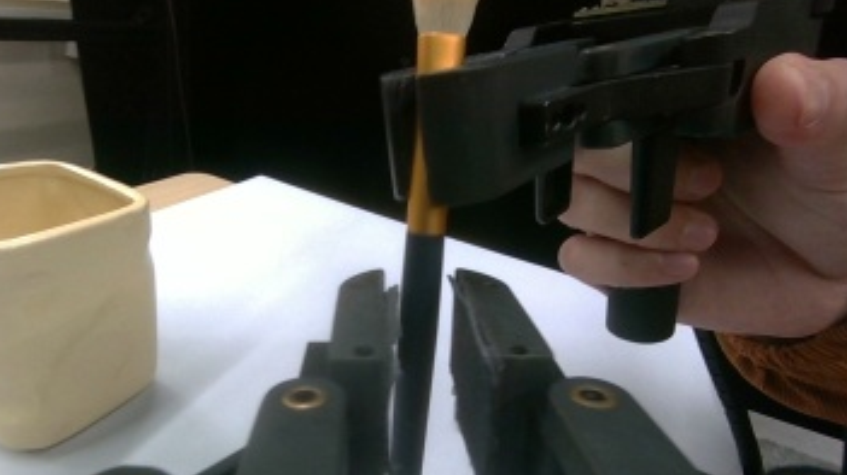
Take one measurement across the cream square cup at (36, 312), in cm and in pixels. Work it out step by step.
Physical size ≈ 13.3 cm
Opposite edges: (0, 165), (67, 434)
Size in the image = √((67 - 0)² + (434 - 165)²) = 277 px
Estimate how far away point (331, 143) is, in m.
1.10
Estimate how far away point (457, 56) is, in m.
0.09
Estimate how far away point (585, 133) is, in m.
0.11
